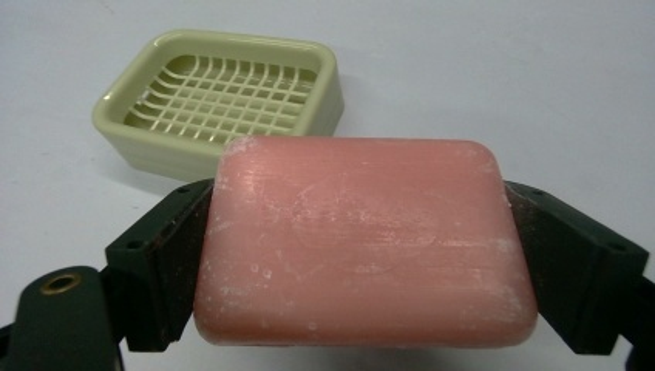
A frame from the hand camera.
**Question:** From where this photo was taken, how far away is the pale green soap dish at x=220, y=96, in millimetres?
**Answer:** About 193 millimetres.

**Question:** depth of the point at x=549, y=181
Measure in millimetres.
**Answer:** About 160 millimetres.

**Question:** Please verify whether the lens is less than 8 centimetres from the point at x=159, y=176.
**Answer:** No.

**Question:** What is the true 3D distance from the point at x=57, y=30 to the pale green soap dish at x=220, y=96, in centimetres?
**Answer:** About 21.4 centimetres.

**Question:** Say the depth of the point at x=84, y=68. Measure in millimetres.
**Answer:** About 255 millimetres.

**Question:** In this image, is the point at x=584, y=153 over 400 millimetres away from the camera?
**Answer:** No.

